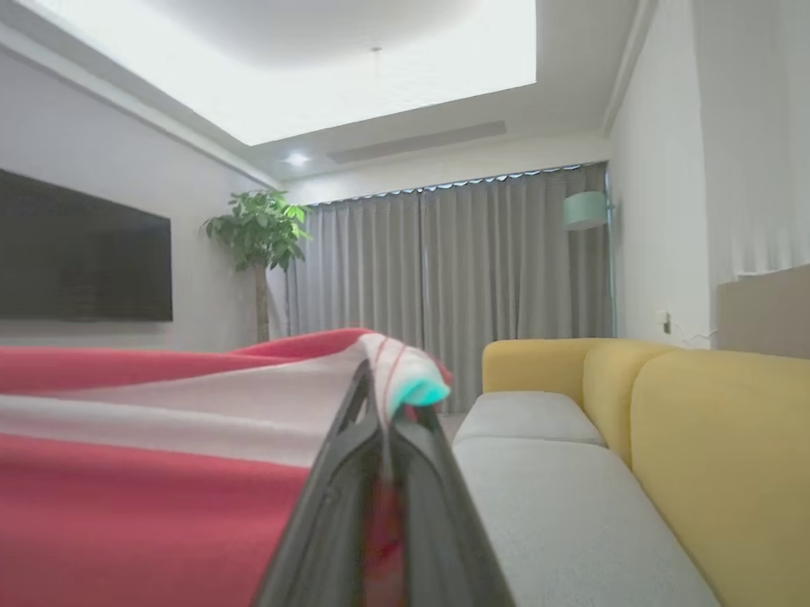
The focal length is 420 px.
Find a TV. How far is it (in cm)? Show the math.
Pixel: (57, 254)
Endpoints: (57, 318), (59, 186)
Size in the image = sqrt((59 - 57)**2 + (318 - 186)**2) = 132 px
Real size ~ 70.7 cm
Distance = focal length * real size / size in the image = 420 * 70.7 / 132 = 225.0 cm
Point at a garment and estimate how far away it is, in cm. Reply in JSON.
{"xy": [72, 477], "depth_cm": 13.9}
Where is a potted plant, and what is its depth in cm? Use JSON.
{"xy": [260, 230], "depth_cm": 328.7}
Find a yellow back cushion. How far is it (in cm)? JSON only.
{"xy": [777, 439], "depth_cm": 53.2}
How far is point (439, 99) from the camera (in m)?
2.92
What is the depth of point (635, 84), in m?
2.36
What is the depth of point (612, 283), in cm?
325.7
